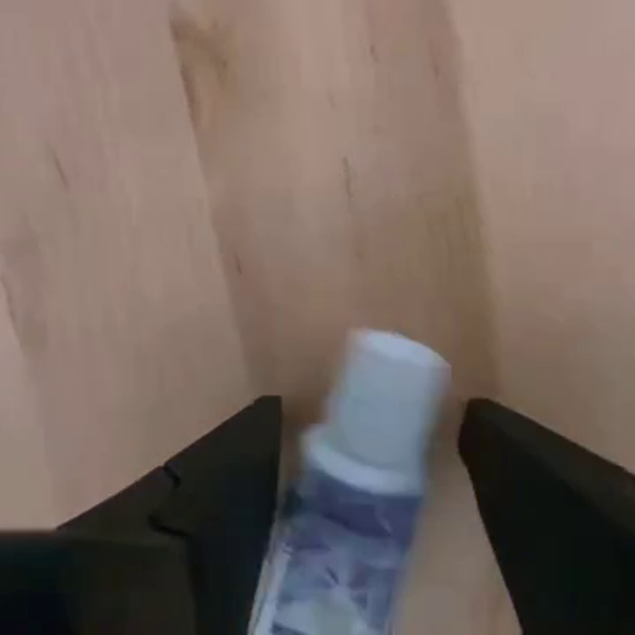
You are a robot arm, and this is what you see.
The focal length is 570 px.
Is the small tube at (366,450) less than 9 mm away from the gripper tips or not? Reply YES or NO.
NO
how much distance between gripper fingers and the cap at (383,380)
about 2.1 cm
